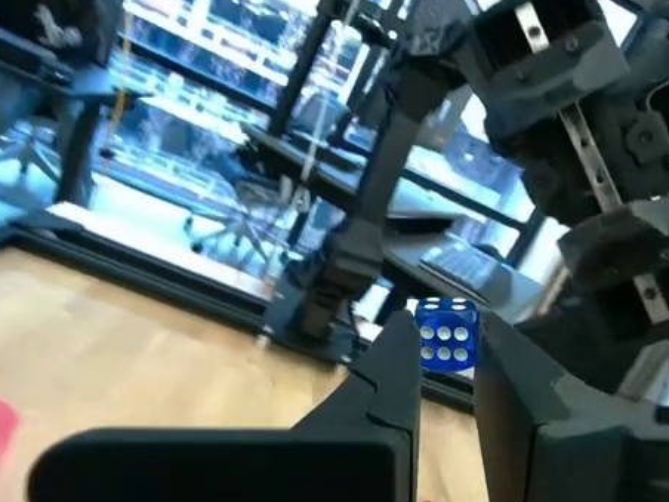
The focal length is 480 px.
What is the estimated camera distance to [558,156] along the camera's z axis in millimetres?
249

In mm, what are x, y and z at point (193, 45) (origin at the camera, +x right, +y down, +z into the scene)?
(-741, -1094, 2630)

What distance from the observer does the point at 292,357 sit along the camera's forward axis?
2.035 ft

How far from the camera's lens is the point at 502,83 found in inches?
9.90

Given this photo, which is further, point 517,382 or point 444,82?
point 444,82

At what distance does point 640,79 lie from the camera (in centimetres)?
23.2

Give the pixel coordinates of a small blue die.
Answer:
(446, 335)

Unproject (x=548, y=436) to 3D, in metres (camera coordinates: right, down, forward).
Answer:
(0.026, 0.022, 0.055)

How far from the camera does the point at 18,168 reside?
251.9 cm

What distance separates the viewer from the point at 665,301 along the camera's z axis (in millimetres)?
230

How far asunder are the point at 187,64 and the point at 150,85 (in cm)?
23.0

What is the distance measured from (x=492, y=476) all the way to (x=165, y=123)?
2942mm

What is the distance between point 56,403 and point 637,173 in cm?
46.4

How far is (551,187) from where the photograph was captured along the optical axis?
254 millimetres

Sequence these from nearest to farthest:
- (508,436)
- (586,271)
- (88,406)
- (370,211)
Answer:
(508,436) → (586,271) → (88,406) → (370,211)

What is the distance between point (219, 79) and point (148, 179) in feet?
2.286

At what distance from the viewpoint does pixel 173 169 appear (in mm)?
2833
